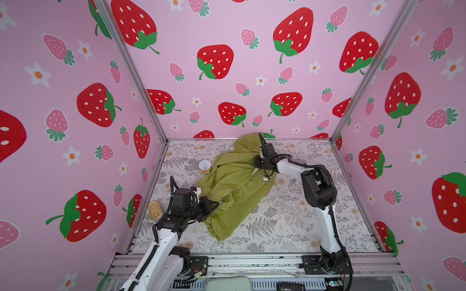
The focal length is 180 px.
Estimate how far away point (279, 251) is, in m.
0.800
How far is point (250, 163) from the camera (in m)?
1.028
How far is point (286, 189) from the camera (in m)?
0.998
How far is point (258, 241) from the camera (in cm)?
82.5
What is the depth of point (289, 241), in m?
0.821
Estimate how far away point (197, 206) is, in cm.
71.2
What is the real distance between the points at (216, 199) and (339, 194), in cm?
67.4
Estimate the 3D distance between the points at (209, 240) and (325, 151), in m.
0.901
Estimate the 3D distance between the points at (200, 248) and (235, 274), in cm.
19.0
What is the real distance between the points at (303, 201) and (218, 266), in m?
0.525
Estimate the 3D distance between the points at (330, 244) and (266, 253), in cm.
28.5
